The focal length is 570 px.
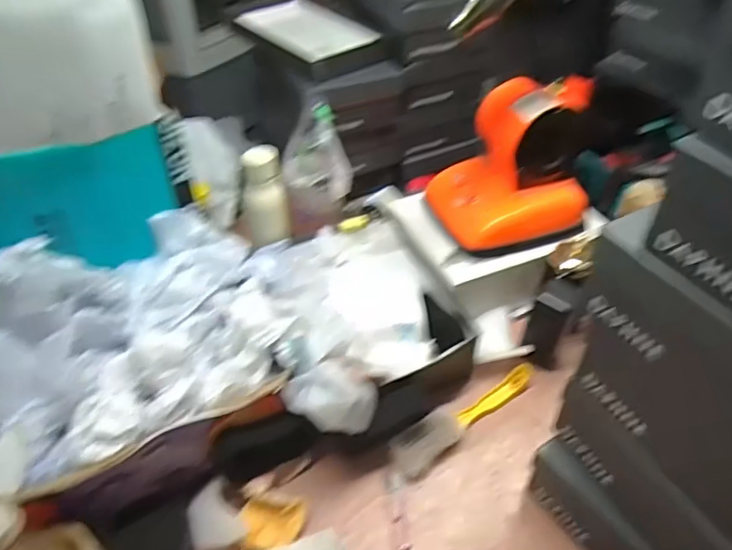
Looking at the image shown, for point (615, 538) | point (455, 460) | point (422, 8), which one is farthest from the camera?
point (422, 8)

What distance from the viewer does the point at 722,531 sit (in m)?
0.476

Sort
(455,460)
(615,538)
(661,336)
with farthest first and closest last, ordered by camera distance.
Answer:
1. (455,460)
2. (615,538)
3. (661,336)

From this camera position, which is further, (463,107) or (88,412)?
(463,107)

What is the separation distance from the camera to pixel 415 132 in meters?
1.040

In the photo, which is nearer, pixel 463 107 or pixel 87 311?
pixel 87 311

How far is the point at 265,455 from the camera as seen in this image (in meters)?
0.770

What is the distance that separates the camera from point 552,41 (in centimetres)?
93.5

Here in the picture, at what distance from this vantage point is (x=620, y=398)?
1.766 ft

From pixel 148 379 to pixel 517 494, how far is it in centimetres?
45.8

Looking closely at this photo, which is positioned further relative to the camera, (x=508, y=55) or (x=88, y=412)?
(x=508, y=55)

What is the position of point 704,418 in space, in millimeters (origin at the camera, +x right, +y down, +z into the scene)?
(274, 116, 461)

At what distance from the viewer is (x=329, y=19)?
102.5 centimetres

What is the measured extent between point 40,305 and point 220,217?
1.271ft

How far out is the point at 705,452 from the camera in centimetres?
47.1

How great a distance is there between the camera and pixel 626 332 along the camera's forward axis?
1.600 feet

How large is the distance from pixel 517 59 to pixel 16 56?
29.03 inches

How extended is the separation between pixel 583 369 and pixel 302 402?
1.026 ft

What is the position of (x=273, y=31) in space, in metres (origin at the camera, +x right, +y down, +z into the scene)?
(-0.153, -0.403, 0.944)

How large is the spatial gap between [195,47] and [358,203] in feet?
4.715

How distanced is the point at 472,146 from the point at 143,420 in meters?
0.758

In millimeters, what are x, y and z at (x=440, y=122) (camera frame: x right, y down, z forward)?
(137, -280, 1041)

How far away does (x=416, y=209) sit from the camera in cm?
93.3
